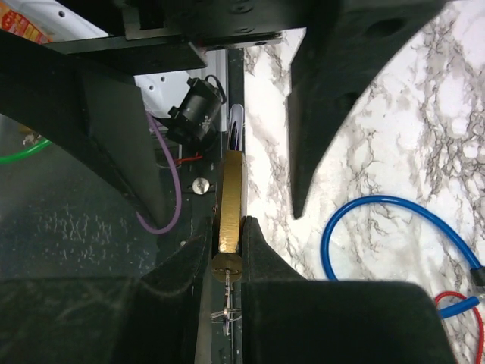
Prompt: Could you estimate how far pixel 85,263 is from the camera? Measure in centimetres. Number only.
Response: 51.0

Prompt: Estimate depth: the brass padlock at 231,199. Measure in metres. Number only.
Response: 0.130

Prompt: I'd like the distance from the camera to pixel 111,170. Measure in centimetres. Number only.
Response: 12.0

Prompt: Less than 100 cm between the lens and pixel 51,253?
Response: yes

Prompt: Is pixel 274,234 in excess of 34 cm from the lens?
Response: yes

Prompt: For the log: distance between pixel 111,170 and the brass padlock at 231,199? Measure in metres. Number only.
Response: 0.050

